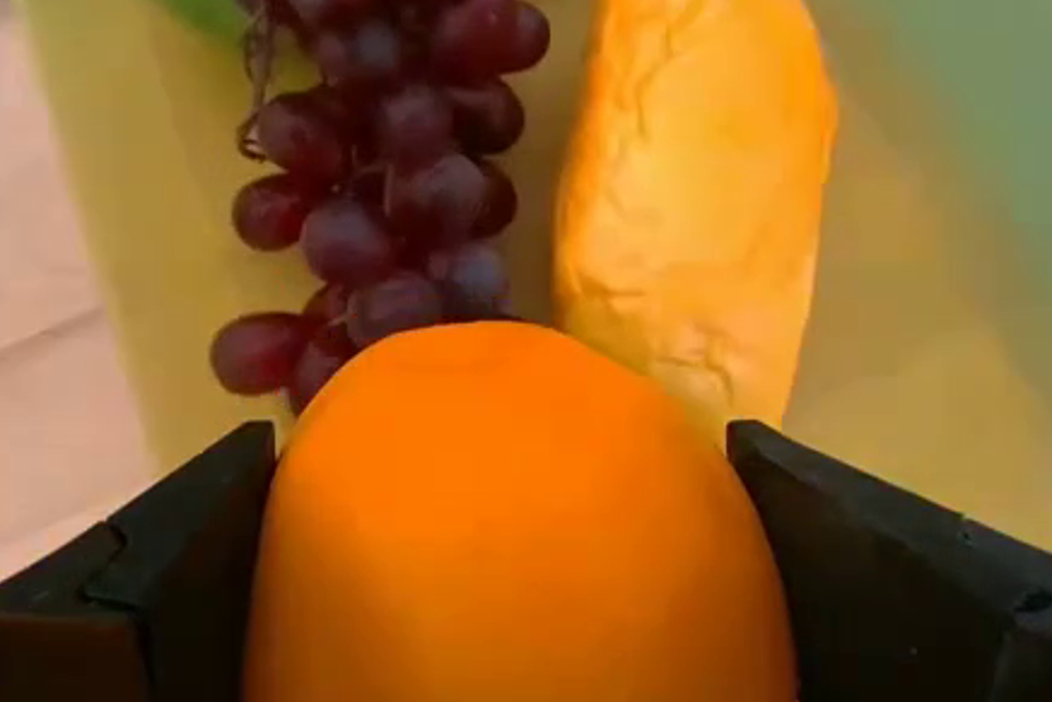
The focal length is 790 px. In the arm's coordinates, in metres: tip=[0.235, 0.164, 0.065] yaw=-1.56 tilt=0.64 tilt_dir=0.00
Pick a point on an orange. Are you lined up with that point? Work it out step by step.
Orange: pixel (522, 539)
Going straight down, the gripper lands at: (512, 453)
Gap right in the image ≈ -0.002 m
Gap up in the image ≈ -0.012 m
Image right, in the arm's axes = (cos(yaw), sin(yaw)) = (cos(-1.56), sin(-1.56)) = (0.011, -1.000)
Image up, in the arm's axes = (-sin(yaw), cos(yaw)) = (1.000, 0.011)
Move = gap right · image right + gap up · image up = -0.002 · (0.011, -1.000) + (-0.012) · (1.000, 0.011) = (-0.012, 0.002) m
New position = tip + move = (0.235, 0.164) + (-0.012, 0.002) = (0.223, 0.166) m
Distance to move = √((-0.012)² + 0.002²) = 0.012 m
Lined up (within 0.02 m)? 0.012 < 0.02, so yes
